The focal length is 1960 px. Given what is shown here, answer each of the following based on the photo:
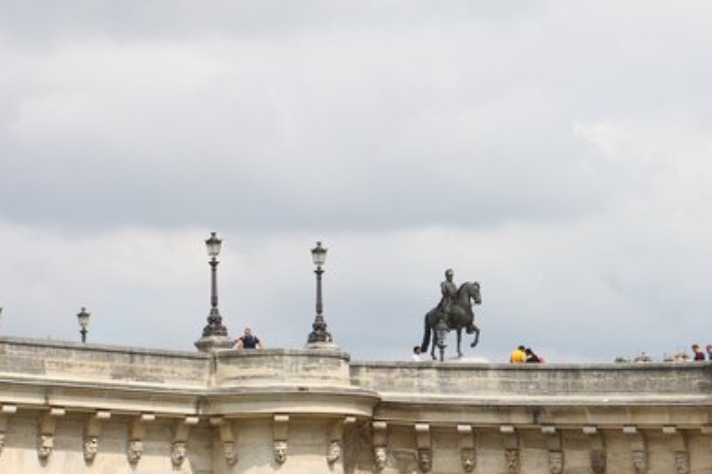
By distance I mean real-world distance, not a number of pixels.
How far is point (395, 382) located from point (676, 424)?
18.2 ft

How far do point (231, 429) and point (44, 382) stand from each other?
371cm

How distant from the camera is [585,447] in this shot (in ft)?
123

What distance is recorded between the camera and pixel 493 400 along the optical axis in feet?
120

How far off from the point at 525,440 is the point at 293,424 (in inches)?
196

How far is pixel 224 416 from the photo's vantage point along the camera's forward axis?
34.6 metres

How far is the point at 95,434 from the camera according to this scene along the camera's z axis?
110 ft

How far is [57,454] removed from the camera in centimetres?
3341

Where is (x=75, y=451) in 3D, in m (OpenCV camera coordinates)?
(-4.79, 3.67, 33.62)

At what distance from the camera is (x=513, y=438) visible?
36.9 m

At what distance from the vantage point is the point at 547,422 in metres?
36.9

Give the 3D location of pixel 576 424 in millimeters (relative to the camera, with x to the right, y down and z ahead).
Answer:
(4199, 3559, 37024)

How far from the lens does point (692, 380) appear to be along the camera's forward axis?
38.0 meters

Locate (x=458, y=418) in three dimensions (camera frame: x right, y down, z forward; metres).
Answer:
(1.92, 3.40, 36.49)

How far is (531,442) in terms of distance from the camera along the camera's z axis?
37.1m
